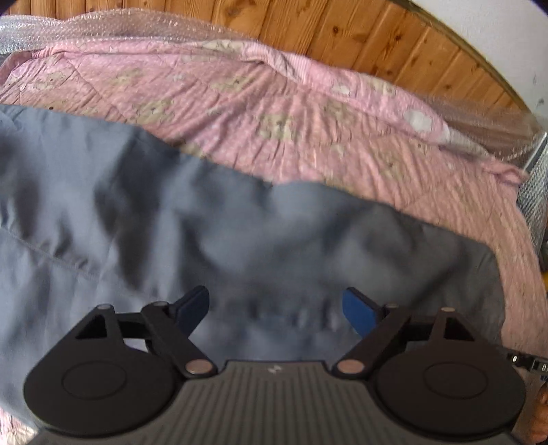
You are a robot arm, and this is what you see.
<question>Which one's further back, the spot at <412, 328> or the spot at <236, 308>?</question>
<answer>The spot at <236, 308></answer>
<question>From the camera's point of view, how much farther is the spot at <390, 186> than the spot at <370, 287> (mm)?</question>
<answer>79 mm</answer>
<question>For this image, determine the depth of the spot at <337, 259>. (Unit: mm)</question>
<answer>226 mm</answer>
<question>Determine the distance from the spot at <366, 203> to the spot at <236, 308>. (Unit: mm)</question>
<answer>181 mm</answer>
